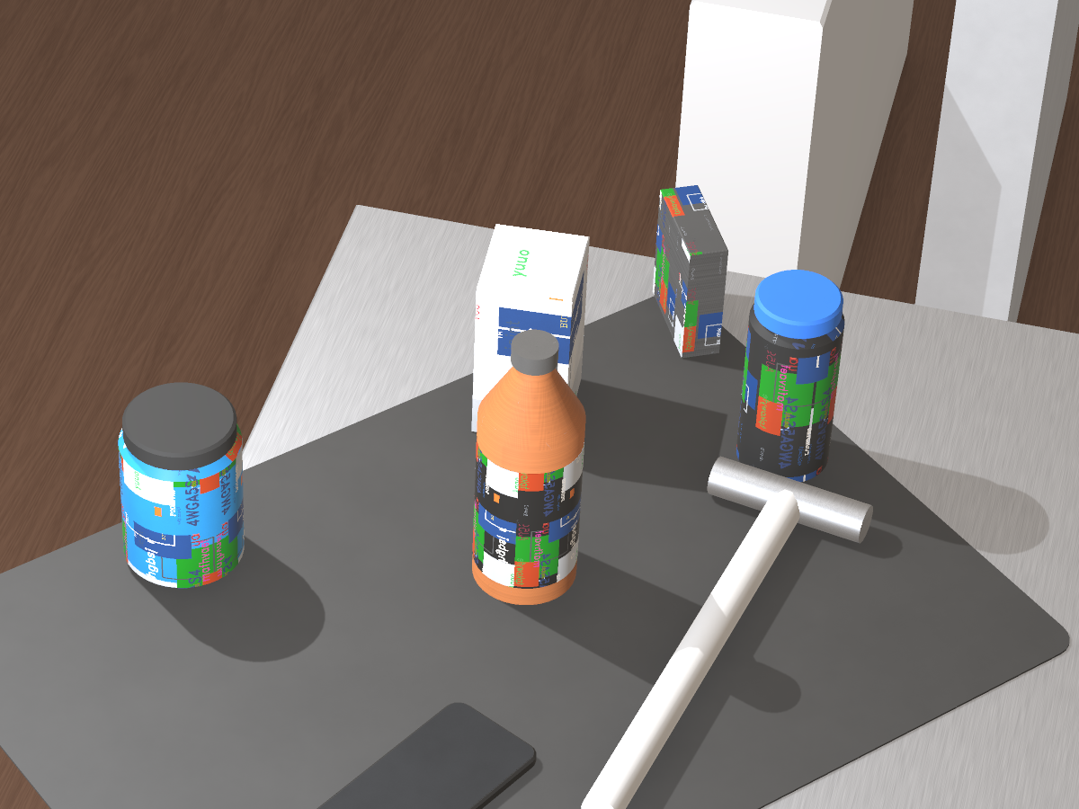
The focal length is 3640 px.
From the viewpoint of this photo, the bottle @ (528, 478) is 233 cm away.
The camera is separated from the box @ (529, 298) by 244 cm.
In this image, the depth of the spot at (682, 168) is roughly 347 cm.
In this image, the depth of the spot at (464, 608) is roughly 239 cm.
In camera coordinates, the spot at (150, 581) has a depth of 239 cm.
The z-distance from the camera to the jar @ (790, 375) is 243 cm.
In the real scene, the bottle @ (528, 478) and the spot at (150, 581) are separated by 27 cm, point to point.
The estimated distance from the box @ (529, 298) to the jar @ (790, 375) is 18 cm.
